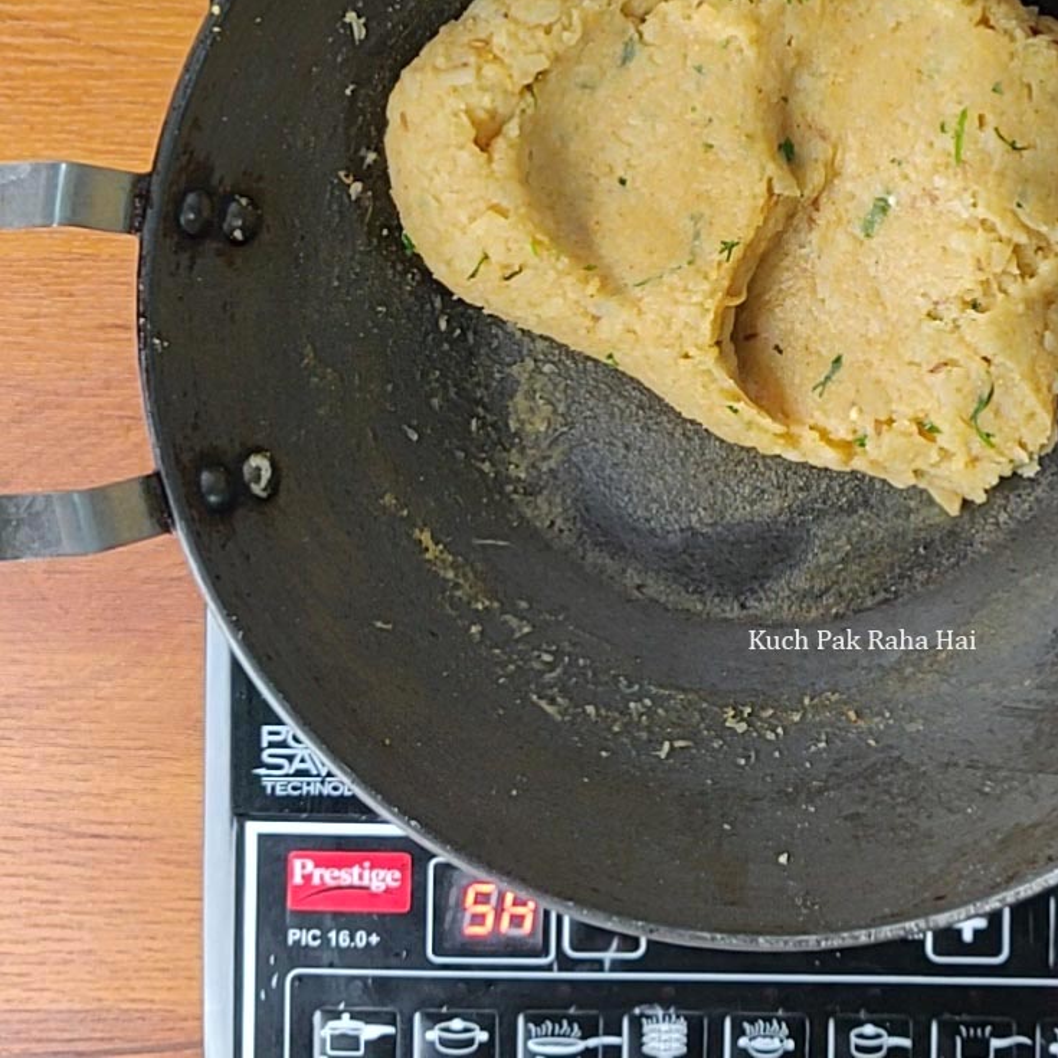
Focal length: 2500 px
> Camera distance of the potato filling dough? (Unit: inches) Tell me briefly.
It's about 24.8in away.
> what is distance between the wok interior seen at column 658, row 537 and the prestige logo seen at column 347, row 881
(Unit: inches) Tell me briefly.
Somewhere around 4.6in.
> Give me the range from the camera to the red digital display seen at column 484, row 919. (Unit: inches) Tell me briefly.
Depth: 24.0in.
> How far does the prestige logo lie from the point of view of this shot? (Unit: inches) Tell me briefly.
It's 24.0in away.
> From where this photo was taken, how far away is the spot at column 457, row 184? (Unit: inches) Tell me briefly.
That's 24.1in.
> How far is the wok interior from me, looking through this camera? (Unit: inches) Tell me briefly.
Maybe 25.8in.
